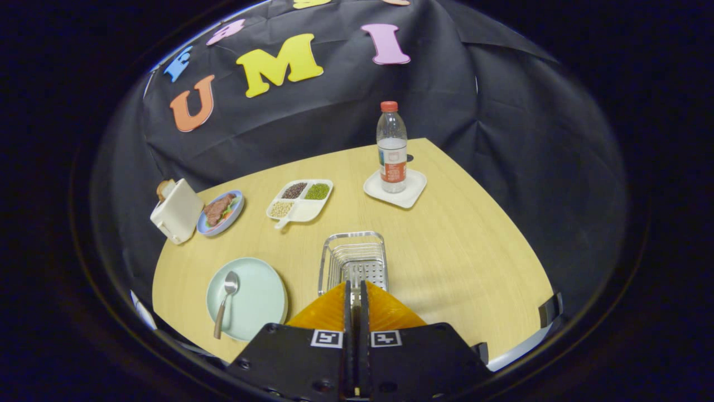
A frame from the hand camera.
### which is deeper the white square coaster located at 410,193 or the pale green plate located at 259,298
the white square coaster

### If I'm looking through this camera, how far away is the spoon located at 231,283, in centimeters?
25.4cm

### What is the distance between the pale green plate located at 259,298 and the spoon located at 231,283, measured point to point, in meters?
0.083m

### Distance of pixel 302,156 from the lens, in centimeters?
77.2cm

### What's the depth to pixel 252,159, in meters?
0.716m

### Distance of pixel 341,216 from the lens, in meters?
0.383m

